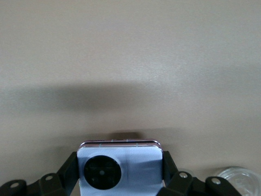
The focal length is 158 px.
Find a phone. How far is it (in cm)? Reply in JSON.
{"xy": [120, 169], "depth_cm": 12.5}
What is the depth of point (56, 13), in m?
0.16
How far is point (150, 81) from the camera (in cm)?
17.0
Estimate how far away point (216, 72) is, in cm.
17.1
